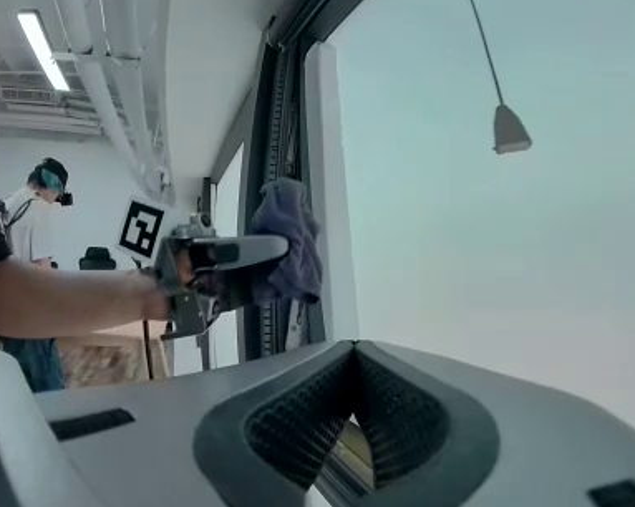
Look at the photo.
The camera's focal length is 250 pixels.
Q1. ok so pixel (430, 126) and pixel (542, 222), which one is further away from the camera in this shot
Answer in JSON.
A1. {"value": "pixel (430, 126)"}

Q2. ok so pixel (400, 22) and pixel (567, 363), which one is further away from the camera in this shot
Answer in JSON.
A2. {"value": "pixel (400, 22)"}

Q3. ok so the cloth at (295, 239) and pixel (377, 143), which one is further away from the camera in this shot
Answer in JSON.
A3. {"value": "pixel (377, 143)"}

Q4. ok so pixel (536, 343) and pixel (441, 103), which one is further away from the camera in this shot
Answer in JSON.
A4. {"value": "pixel (441, 103)"}

